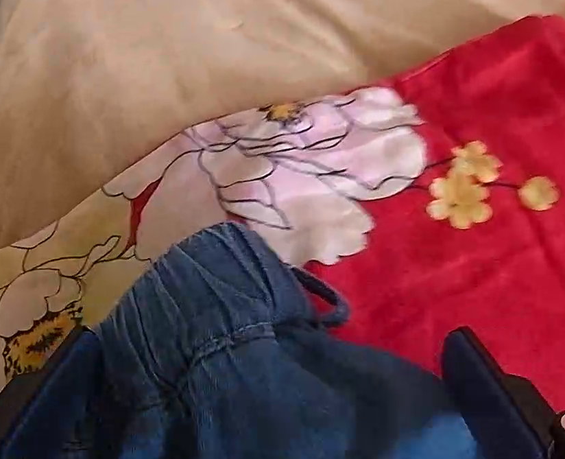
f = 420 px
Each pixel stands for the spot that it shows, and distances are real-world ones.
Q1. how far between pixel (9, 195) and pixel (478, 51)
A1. Approx. 286 millimetres

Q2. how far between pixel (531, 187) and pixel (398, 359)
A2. Approx. 119 millimetres

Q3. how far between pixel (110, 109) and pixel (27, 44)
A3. Approx. 167 millimetres

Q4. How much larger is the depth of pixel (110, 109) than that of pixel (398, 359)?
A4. Approx. 125 millimetres

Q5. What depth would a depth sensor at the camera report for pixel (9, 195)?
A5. Approx. 219 millimetres

